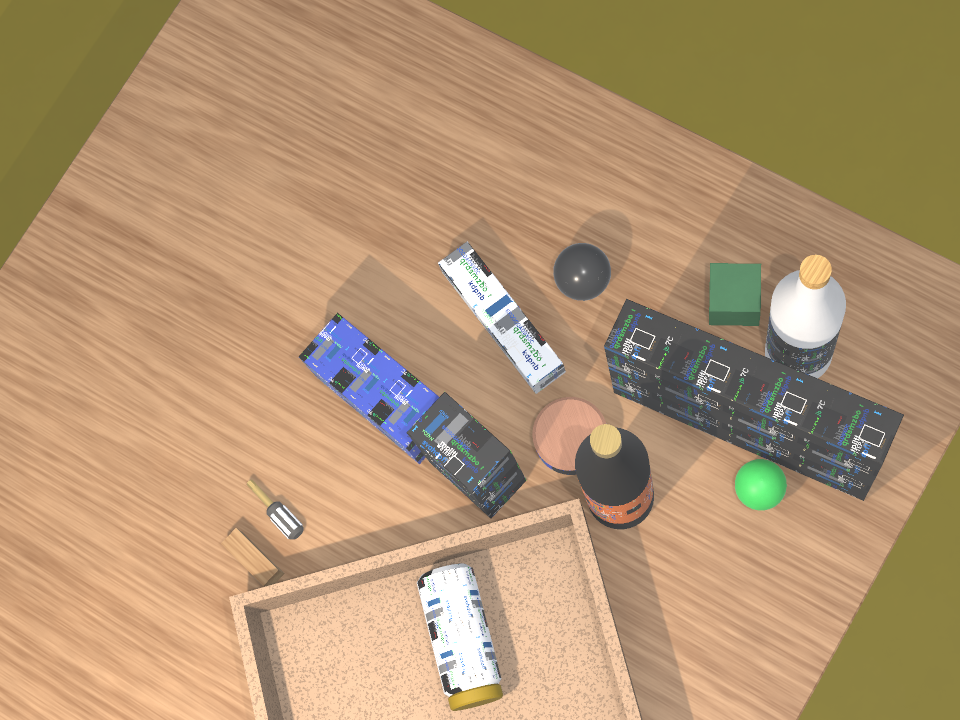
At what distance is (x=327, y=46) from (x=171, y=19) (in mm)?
209

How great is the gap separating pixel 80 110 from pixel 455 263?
135.6 cm

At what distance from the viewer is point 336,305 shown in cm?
198.3

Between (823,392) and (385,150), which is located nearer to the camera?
(823,392)

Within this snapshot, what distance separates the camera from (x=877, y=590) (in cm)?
263.8

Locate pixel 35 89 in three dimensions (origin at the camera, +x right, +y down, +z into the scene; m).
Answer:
(-0.820, -0.499, 3.066)

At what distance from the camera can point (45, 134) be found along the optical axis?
3.039 metres

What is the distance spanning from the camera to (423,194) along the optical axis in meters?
2.005

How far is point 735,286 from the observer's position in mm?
1867

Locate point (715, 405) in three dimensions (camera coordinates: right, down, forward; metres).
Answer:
(0.246, 0.048, 1.738)

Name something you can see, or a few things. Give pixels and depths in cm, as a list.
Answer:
- box (502, 317): 191.1 cm

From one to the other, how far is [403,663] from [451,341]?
0.377 metres

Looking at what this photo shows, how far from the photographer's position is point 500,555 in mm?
1877

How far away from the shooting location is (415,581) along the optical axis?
1881mm

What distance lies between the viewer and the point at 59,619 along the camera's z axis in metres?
1.926

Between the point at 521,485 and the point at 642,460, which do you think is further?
the point at 521,485

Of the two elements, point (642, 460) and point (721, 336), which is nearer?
point (642, 460)

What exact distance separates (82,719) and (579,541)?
60.7 centimetres
